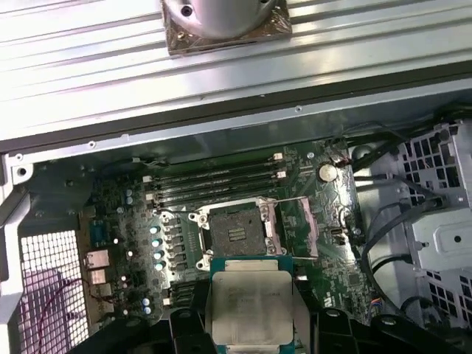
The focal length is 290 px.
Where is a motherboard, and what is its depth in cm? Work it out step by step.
Location: (166, 219)
Endpoints: (90, 231), (363, 231)
Size in the image = 363 - 90 = 273 px
True size ≈ 30.7 cm
Depth = focal length · true size / size in the image = 290 · 30.7 / 273 = 32.6 cm
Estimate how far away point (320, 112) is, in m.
0.192
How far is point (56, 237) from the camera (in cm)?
26.9
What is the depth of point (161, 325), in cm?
11.0
